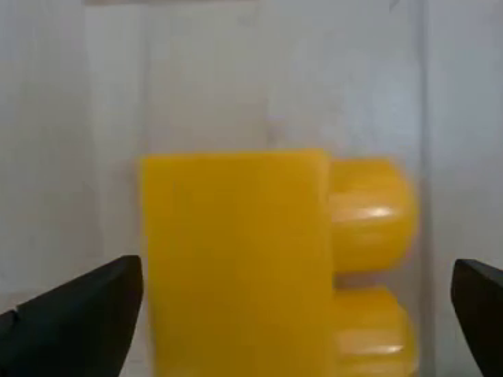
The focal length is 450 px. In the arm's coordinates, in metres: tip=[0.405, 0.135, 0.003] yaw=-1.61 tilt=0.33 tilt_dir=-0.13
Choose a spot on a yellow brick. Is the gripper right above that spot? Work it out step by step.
Yellow brick: pixel (258, 292)
Where the gripper would land: (300, 274)
Error right in the image ≈ -0.010 m
Error up in the image ≈ 0.000 m
Image right, in the arm's axes = (cos(yaw), sin(yaw)) = (cos(-1.61), sin(-1.61)) = (-0.039, -0.999)
Image up, in the arm's axes = (-sin(yaw), cos(yaw)) = (0.999, -0.039)
Move = error right · image right + error up · image up = -0.010 · (-0.039, -0.999) + 0.000 · (0.999, -0.039) = (0.000, 0.010) m
Target = tip + move = (0.405, 0.135) + (0.000, 0.010) = (0.405, 0.145) m
Length of the move = √(0.000² + 0.010²) = 0.010 m
Lined up (within 0.02 m)? 0.010 < 0.02, so yes
